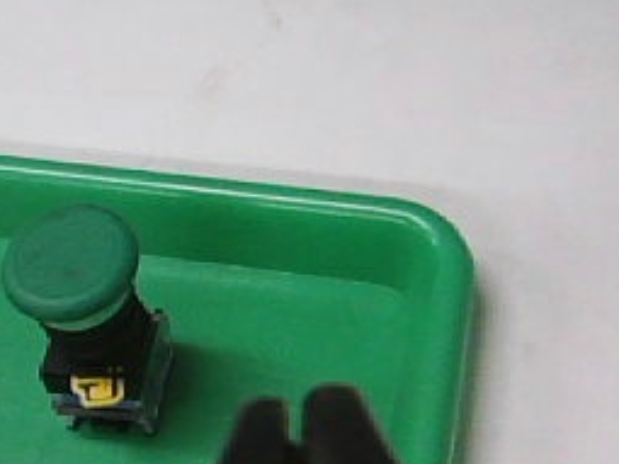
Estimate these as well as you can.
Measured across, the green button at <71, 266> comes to 37 mm.
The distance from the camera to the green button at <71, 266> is 329 mm.
